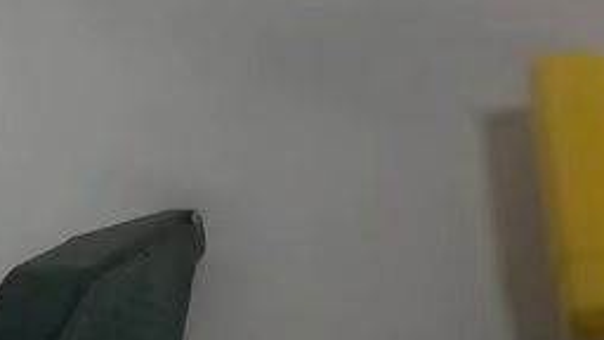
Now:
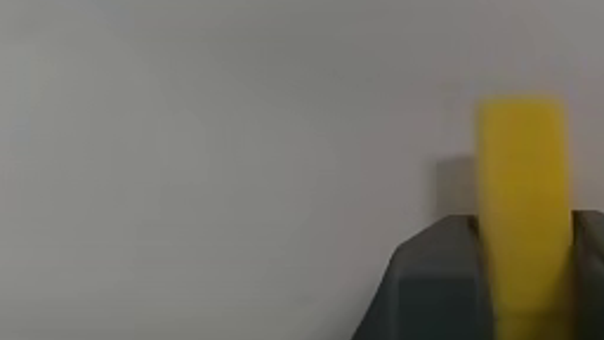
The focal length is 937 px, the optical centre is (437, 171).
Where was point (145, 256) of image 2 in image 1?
[287, 146]
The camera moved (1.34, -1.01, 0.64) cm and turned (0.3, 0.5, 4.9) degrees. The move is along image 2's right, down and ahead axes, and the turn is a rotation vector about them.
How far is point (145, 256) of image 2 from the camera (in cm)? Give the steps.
In image 1: (287, 146)
Lens distortion: small
Corrected for the turn = (287, 146) rotated by (-0.3, -0.5, -4.9) degrees = (277, 164)
Parallax in x = 277 - 145 = 132 px
Pixels from centre = 277 - 437 = -160 px
Depth = (focal length * move right - pixels from centre * move ahead) / parallax = (937 * 1.34 - (-160) * 0.64) / 132 = (1255.58 - (-102.4)) / 132 = 1357.98 / 132 = 10.3 cm
